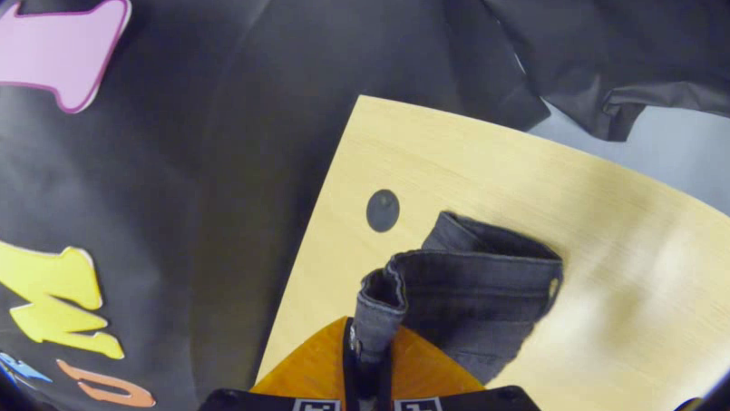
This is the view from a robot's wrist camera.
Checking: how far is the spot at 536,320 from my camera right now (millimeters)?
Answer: 202 mm from the camera.
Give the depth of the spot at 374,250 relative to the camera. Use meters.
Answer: Its depth is about 0.375 m.
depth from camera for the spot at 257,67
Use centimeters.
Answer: Roughly 33.8 cm.
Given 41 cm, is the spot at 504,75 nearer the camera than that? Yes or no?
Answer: no
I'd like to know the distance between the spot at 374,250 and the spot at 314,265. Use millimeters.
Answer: approx 153 mm
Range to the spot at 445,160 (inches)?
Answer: Around 12.2 in.
